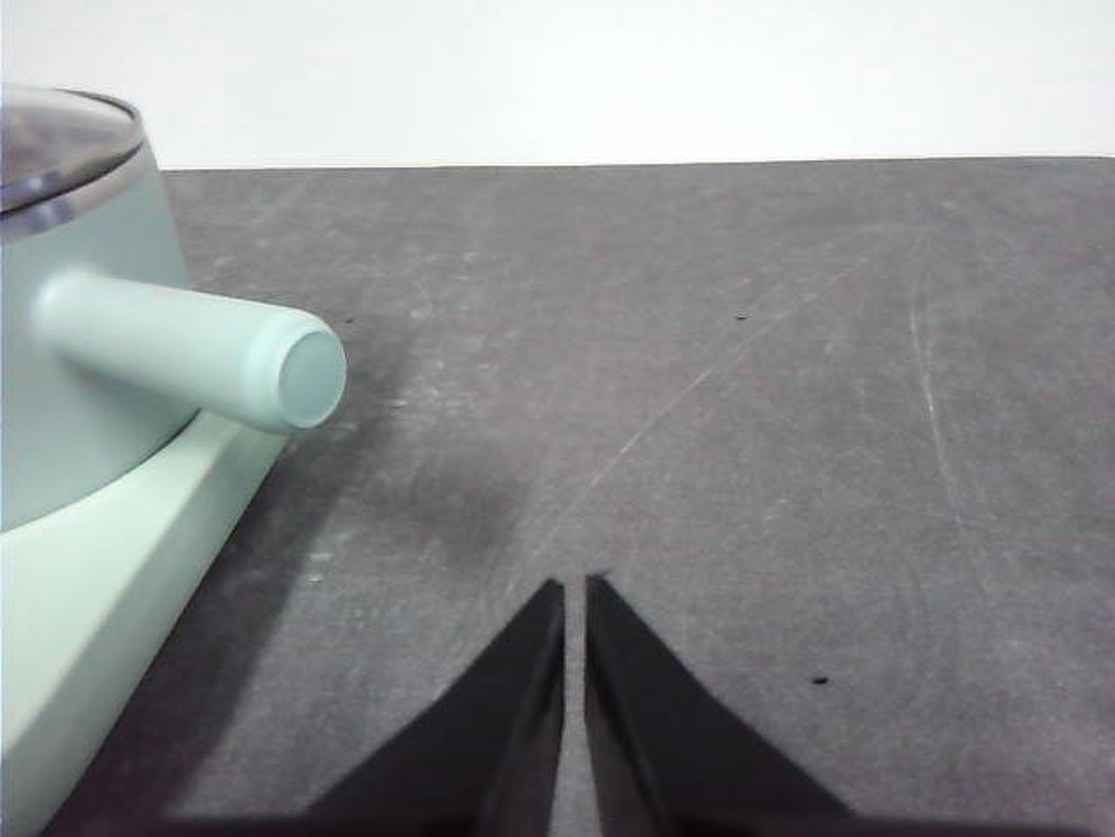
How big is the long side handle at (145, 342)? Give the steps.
Physical span ≈ 8.7 cm
Edge pixels: (36, 321), (345, 383)
Apparent span = √((345 − 36)² + (383 − 321)²) = 315 px
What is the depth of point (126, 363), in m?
0.205
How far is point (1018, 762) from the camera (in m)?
0.222
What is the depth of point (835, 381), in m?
0.388
